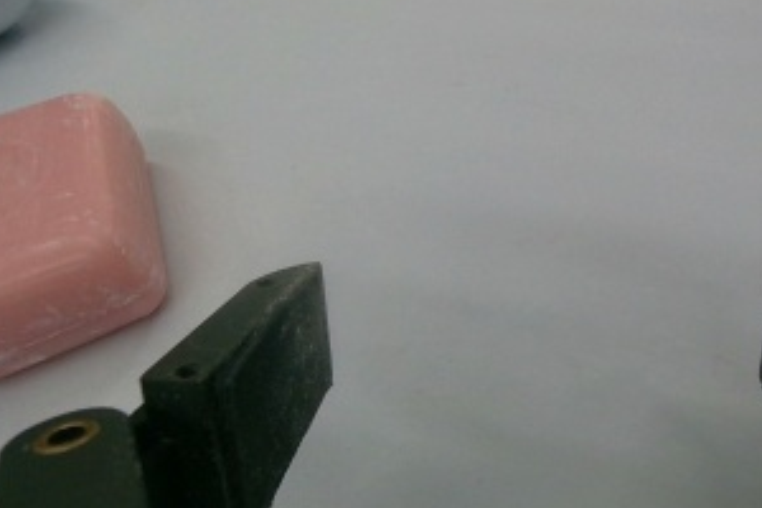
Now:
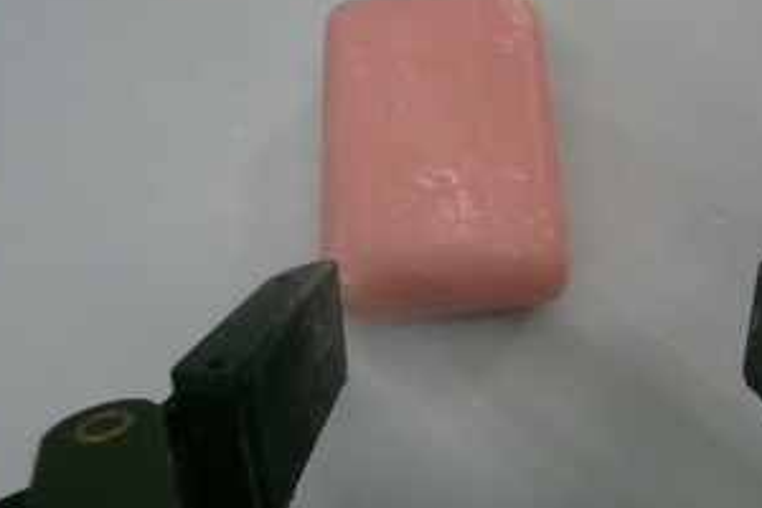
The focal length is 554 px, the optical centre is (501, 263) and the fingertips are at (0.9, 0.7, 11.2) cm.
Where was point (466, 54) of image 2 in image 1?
[28, 137]
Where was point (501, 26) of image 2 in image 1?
[62, 114]
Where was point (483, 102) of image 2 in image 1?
[40, 160]
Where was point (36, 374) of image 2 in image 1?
out of view
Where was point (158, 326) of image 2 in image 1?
out of view
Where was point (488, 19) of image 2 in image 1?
[52, 113]
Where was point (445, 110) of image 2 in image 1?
[3, 175]
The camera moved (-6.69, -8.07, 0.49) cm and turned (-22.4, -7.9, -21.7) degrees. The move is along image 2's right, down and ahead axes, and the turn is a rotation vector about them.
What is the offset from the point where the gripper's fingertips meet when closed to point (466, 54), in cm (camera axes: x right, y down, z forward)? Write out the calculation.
In image 1: (28, 137)
Lens distortion: small
With the camera's turn undone = (28, 137) rotated by (22.4, 7.9, 21.7) degrees = (180, -286)
Shift in y = -286 - 54 = -340 px
Pixels from centre = -286 - 263 = -549 px
Depth = (focal length * move down - pixels from centre * move ahead) / shift = (554 * (-8.07) - (-549) * 0.49) / (-340) = (-4470.78 - (-269.01)) / (-340) = -4201.77 / (-340) = 12.4 cm
Right of the camera = (x - centre x) * depth / focal length = (466 - 501) * 12.4 / 554 = -0.8 cm
Down from the camera = (y - centre y) * depth / focal length = (54 - 263) * 12.4 / 554 = -4.7 cm
Offset = (right, down, depth) - fingertips = (-0.8, -4.7, 12.4) - (0.9, 0.7, 11.2) = (-1.7, -5.4, 1.2) cm
Between the fingers? no
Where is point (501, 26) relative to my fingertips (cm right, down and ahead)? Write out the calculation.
In image 1: (62, 114)
Lens distortion: small
With the camera's turn undone = (62, 114) rotated by (22.4, 7.9, 21.7) degrees = (218, -307)
Shift in y = -307 - 26 = -333 px
Pixels from centre = -307 - 263 = -570 px
Depth = (focal length * move down - pixels from centre * move ahead) / shift = (554 * (-8.07) - (-570) * 0.49) / (-333) = (-4470.78 - (-279.3)) / (-333) = -4191.48 / (-333) = 12.6 cm
Right of the camera = (x - centre x) * depth / focal length = (501 - 501) * 12.6 / 554 = 0.0 cm
Down from the camera = (y - centre y) * depth / focal length = (26 - 263) * 12.6 / 554 = -5.4 cm
Offset = (right, down, depth) - fingertips = (0.0, -5.4, 12.6) - (0.9, 0.7, 11.2) = (-0.9, -6.1, 1.4) cm
Between the fingers? no
